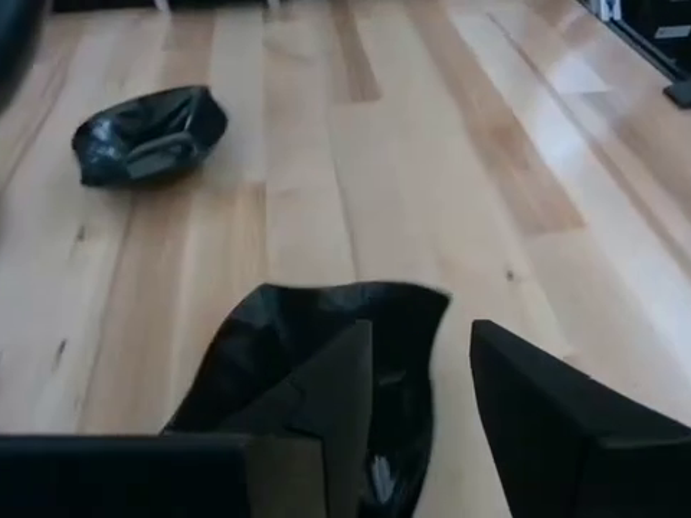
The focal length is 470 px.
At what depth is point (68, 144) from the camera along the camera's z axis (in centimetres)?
32.2

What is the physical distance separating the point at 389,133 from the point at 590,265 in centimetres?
15.4

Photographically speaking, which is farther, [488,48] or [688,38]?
[688,38]

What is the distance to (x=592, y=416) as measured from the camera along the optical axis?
0.198 feet

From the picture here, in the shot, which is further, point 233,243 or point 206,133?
point 206,133

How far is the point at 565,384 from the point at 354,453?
3.7cm

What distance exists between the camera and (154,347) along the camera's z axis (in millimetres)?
214

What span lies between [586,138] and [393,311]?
8.01 inches

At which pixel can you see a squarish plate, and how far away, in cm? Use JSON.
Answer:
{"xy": [279, 346], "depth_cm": 18.5}

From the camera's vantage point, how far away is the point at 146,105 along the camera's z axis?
29.3cm

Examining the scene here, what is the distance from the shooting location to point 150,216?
271mm

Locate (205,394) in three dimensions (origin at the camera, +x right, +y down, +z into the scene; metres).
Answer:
(-0.050, 0.049, 0.172)

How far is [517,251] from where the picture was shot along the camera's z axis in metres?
0.239

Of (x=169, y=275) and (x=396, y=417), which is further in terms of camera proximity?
(x=169, y=275)

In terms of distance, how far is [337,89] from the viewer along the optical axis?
1.155ft

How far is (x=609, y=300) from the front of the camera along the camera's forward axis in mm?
215

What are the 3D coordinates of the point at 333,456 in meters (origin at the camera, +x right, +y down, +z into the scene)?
(-0.002, 0.027, 0.063)

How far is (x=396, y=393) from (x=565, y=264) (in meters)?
0.119
